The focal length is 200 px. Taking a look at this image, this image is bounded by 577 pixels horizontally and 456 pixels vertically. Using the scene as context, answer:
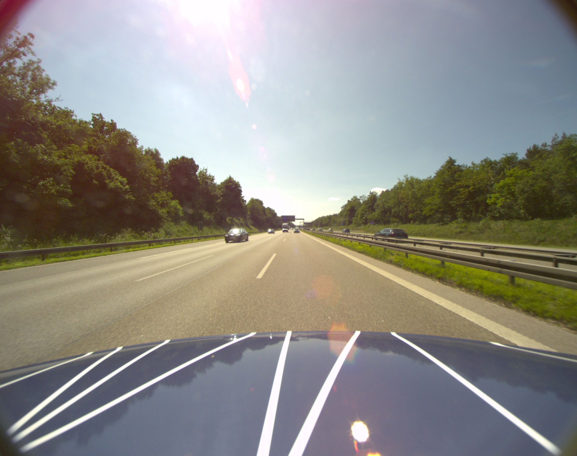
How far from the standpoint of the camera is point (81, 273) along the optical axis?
27.6 ft

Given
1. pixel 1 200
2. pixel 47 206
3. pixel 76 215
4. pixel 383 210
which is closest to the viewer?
pixel 1 200

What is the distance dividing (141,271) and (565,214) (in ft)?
140

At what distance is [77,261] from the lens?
11.7 metres

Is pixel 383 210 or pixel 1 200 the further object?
pixel 383 210

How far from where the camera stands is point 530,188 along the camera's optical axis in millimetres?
25903

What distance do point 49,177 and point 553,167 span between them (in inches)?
2120

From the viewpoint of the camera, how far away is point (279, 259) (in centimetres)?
1083

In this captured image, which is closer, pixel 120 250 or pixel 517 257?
pixel 517 257

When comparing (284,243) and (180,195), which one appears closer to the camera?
(284,243)

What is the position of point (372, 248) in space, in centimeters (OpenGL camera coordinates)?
(483, -107, -1186)

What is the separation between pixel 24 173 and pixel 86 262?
10.4 meters

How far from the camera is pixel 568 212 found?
24.2 metres

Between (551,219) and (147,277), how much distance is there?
41.2 meters

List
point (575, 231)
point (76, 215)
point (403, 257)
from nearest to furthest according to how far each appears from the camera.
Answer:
1. point (403, 257)
2. point (76, 215)
3. point (575, 231)

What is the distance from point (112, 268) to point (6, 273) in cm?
420

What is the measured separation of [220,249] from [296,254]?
7352 mm

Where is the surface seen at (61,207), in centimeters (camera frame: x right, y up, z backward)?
(-1744, 172, -1546)

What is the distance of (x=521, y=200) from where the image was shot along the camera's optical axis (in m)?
27.0

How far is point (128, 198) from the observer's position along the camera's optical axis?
925 inches

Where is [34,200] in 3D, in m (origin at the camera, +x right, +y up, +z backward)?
(-18.66, 2.16, -14.81)

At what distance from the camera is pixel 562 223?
22216 millimetres

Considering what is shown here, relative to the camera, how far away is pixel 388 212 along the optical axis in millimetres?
69684
